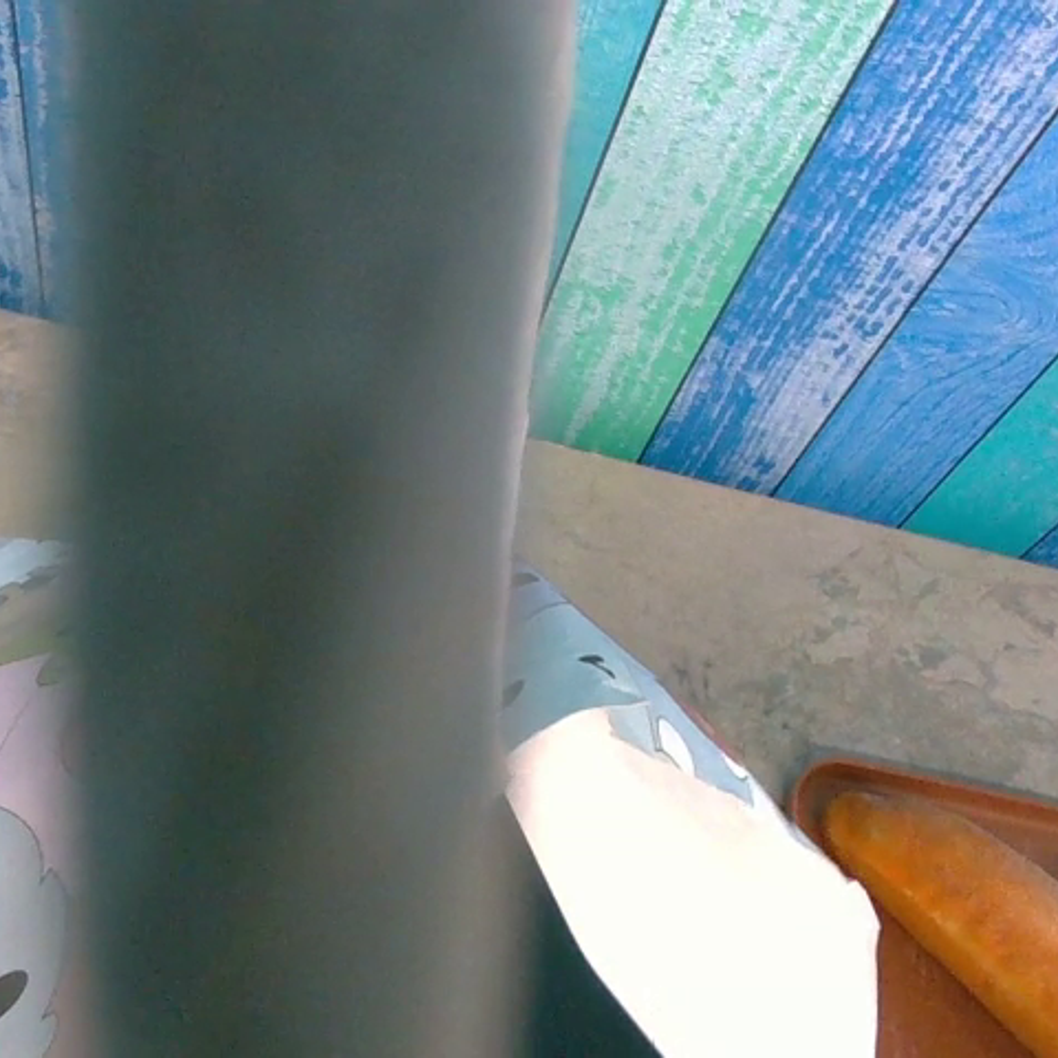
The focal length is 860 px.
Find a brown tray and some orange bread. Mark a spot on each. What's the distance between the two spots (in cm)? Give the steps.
Brown tray: pixel (931, 1015), depth ≈ 35.5 cm
Orange bread: pixel (1028, 948), depth ≈ 32.2 cm
Offset across the image ≈ 4.7 cm
Depth offset = 35.5 − 32.2 = 3.3 cm
Distance = √(offset across the image² + depth offset²) = √(4.7² + 3.3²) = 5.7 cm
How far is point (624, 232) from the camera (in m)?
0.45
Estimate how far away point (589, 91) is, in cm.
40.2
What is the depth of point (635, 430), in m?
0.54
